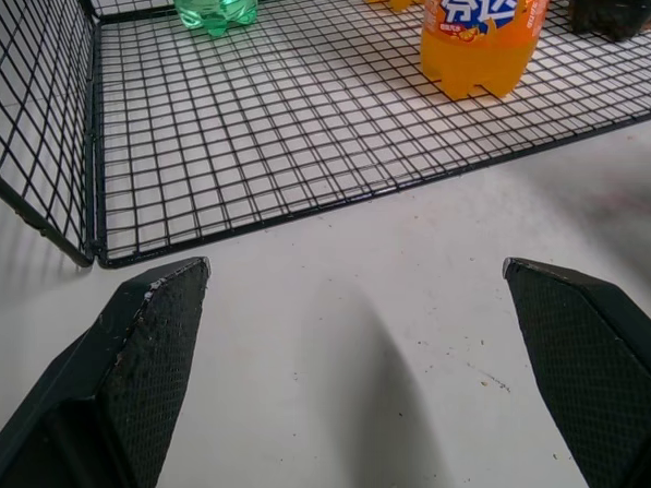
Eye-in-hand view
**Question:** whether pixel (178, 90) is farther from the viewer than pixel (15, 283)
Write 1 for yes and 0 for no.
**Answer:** 1

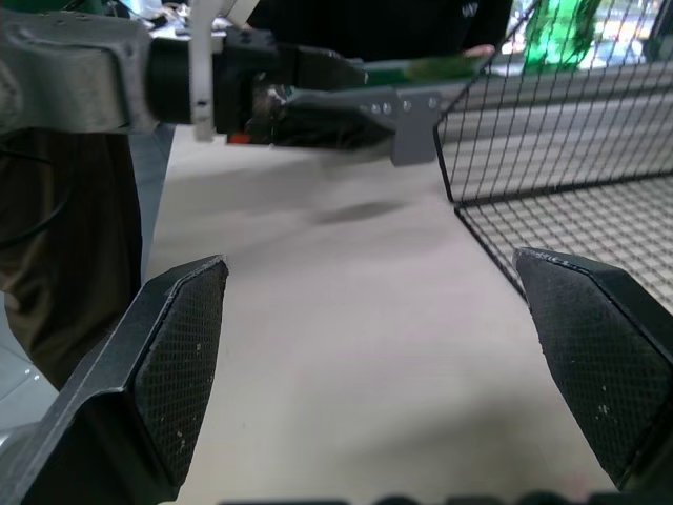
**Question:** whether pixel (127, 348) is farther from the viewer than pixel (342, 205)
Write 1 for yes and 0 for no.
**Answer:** 0

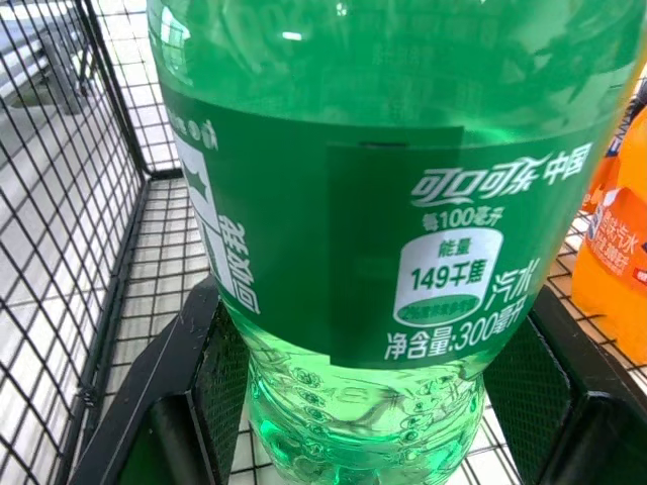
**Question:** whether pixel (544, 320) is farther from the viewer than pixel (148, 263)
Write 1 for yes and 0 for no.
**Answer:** 0

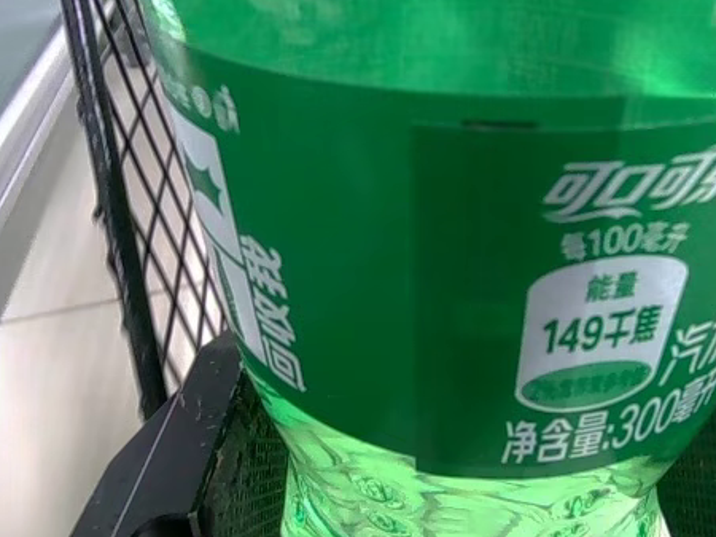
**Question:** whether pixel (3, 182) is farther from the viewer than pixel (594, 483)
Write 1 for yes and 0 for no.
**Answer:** 1

